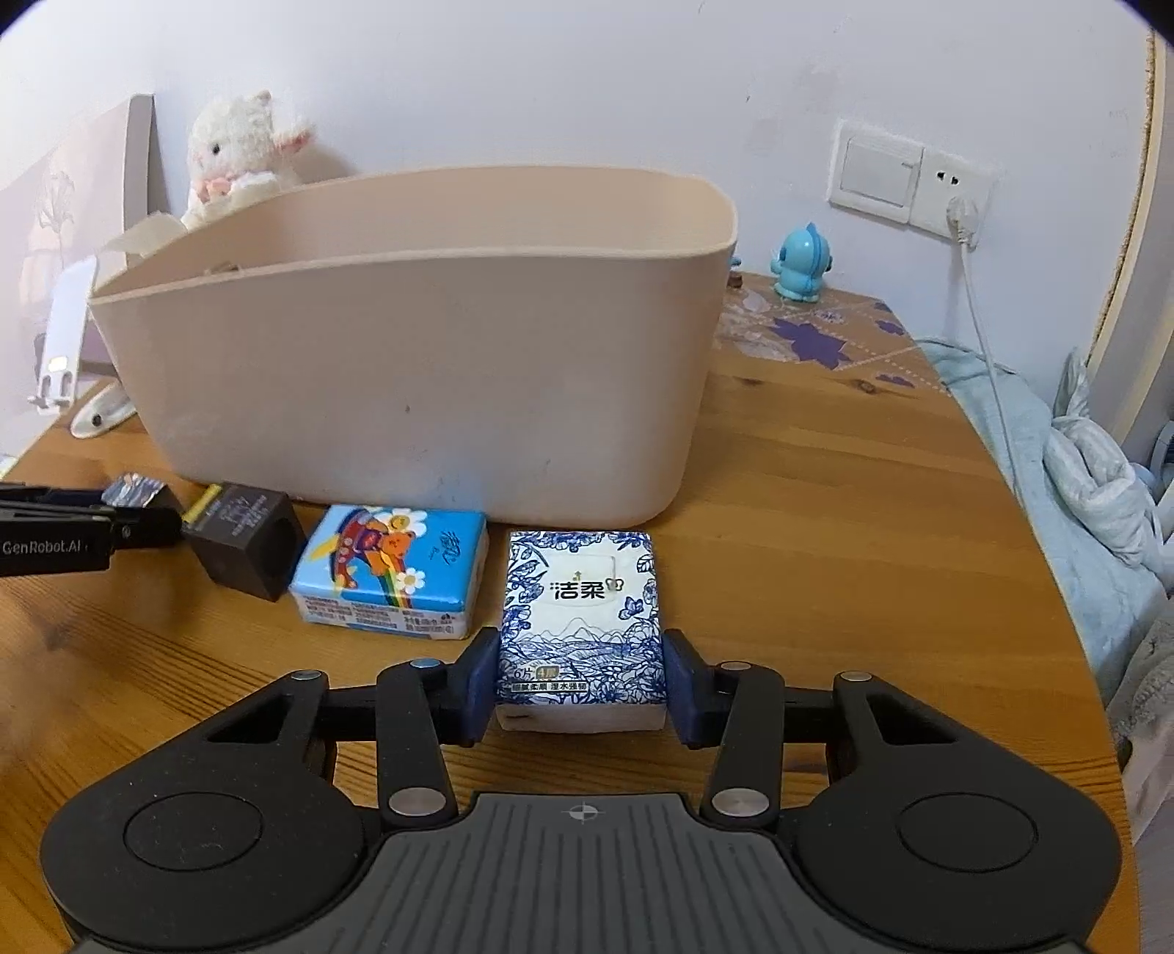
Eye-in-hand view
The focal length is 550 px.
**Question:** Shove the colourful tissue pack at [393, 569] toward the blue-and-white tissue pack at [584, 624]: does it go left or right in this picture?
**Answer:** right

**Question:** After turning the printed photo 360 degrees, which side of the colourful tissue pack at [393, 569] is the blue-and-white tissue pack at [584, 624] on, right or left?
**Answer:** right

